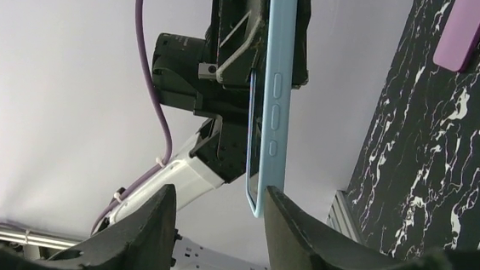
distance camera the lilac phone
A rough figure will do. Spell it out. Forty centimetres
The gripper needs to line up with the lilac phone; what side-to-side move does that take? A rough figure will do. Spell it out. Right: thirty centimetres
